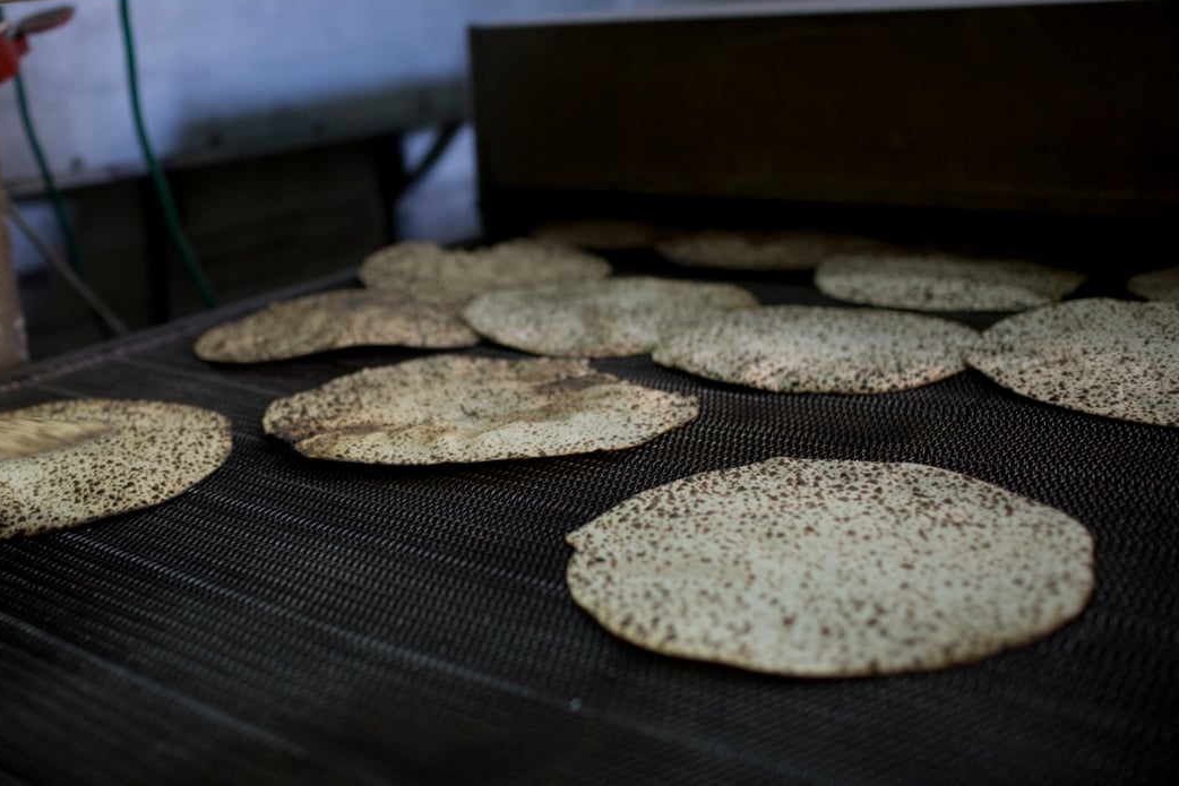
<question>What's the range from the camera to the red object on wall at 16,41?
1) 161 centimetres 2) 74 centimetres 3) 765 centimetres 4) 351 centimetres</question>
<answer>1)</answer>
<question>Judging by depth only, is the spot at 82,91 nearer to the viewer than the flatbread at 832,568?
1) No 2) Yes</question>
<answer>1)</answer>
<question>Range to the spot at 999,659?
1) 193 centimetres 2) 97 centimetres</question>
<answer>2)</answer>
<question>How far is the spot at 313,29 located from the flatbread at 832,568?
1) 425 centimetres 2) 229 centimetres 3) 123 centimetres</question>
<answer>3)</answer>
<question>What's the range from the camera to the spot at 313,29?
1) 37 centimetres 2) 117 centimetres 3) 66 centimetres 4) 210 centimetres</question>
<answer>4)</answer>
